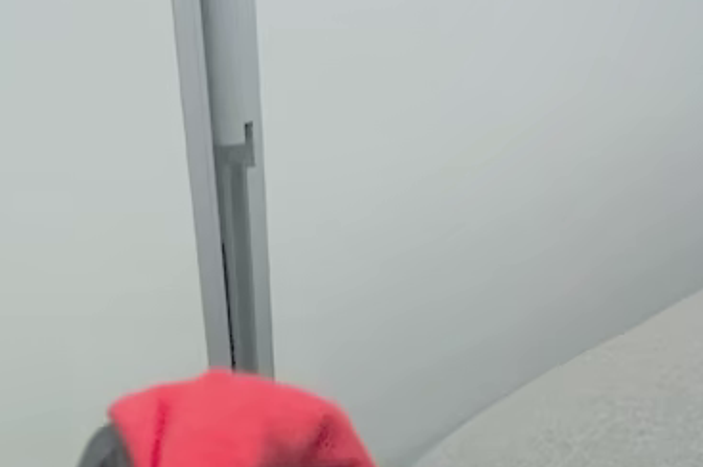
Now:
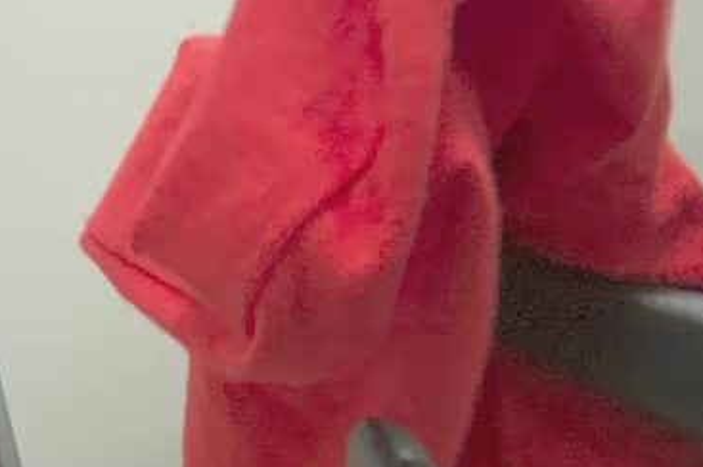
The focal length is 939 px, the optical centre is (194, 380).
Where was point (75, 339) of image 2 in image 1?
[344, 244]
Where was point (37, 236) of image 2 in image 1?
[325, 134]
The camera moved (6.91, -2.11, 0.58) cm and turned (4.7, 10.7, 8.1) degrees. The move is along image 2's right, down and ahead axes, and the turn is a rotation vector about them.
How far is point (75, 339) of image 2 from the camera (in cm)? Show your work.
In image 1: (344, 244)
Lens distortion: small
Without the rotation = (344, 244) rotated by (-4.7, -10.7, -8.1) degrees = (153, 316)
Shift in x = 153 - 75 = 78 px
Pixels from centre = 153 - 194 = -41 px
Depth = (focal length × move right - pixels from centre × move ahead) / shift = (939 × 6.91 - (-41) × 0.58) / 78 = (6488.49 - (-23.78)) / 78 = 6512.27 / 78 = 83.5 cm
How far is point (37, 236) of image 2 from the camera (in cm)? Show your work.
In image 1: (325, 134)
Lens distortion: small
Without the rotation = (325, 134) rotated by (-4.7, -10.7, -8.1) degrees = (119, 212)
Shift in x = 119 - 37 = 82 px
Pixels from centre = 119 - 194 = -75 px
Depth = (focal length × move right - pixels from centre × move ahead) / shift = (939 × 6.91 - (-75) × 0.58) / 82 = (6488.49 - (-43.5)) / 82 = 6531.99 / 82 = 79.7 cm
